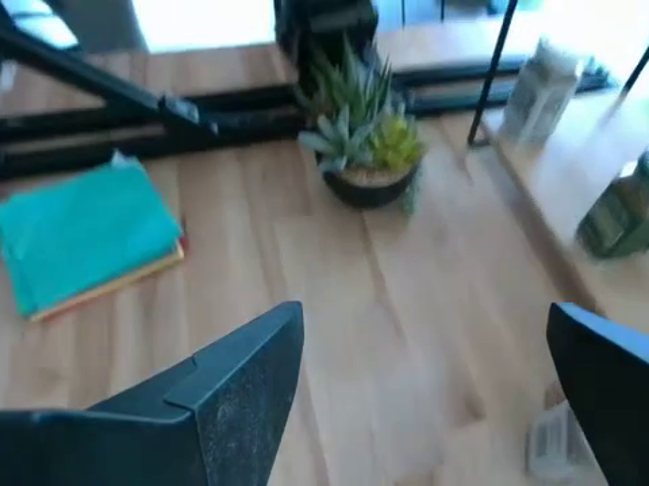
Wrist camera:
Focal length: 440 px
the green-capped jar located at (x=646, y=196) L/R of the fingertips: right
the green-capped jar located at (x=646, y=196) approach depth from the jaw tips: 21.2 centimetres
